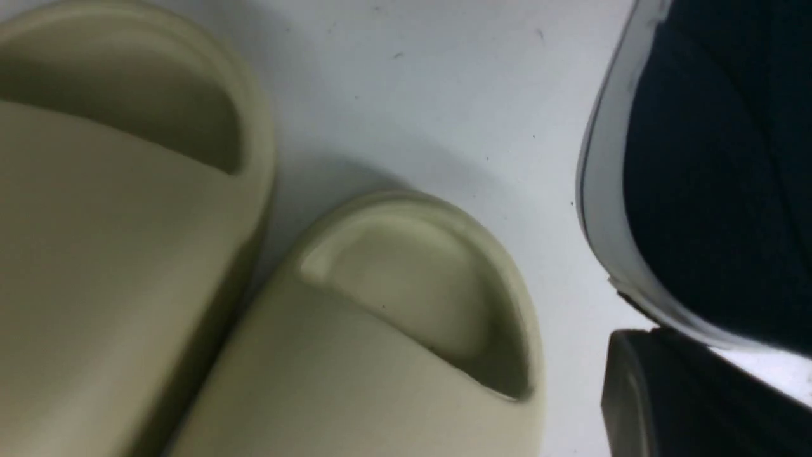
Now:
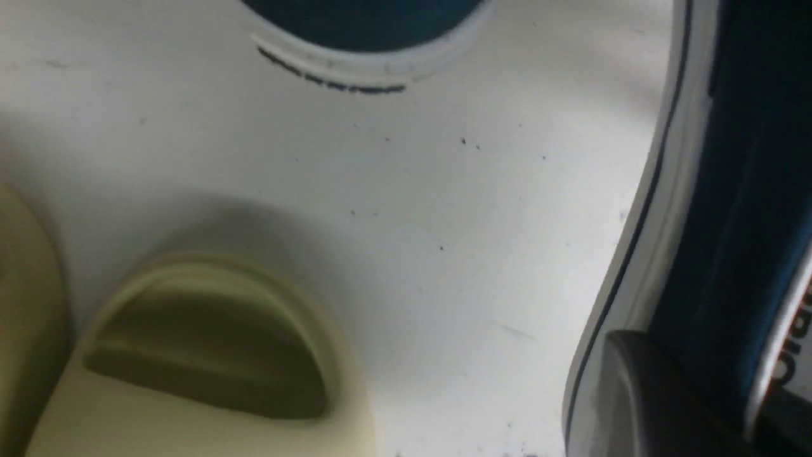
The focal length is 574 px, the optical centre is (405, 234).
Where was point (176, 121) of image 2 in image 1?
[413, 54]
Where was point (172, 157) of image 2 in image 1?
[399, 89]
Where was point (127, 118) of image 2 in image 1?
[366, 37]
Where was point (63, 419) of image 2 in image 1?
[272, 325]
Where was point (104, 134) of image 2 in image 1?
[339, 47]
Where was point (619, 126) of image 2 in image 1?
out of view
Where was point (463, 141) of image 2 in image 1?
hidden
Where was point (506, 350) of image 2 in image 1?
hidden
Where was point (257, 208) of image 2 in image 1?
[469, 165]
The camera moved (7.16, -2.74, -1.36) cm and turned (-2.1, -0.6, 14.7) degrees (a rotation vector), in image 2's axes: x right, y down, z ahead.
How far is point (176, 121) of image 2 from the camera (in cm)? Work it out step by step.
Match in image 1: (413, 54)
Lens distortion: small
With the camera's turn undone = (413, 54) rotated by (2.1, 0.6, -14.7) degrees = (370, 34)
Disparity in x = 370 - 176 = 194 px
Pixels from centre = 370 - 405 = -35 px
Depth = (focal length * move right - pixels from centre * move ahead) / disparity = (574 * 7.16 - (-35) * (-1.36)) / 194 = (4109.84 - 47.6) / 194 = 4062.24 / 194 = 20.9 cm
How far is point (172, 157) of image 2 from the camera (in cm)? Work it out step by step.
Match in image 1: (399, 89)
Lens distortion: small
With the camera's turn undone = (399, 89) rotated by (2.1, 0.6, -14.7) degrees = (365, 72)
Disparity in x = 365 - 172 = 193 px
Pixels from centre = 365 - 405 = -40 px
Depth = (focal length * move right - pixels from centre * move ahead) / disparity = (574 * 7.16 - (-40) * (-1.36)) / 193 = (4109.84 - 54.4) / 193 = 4055.44 / 193 = 21.0 cm
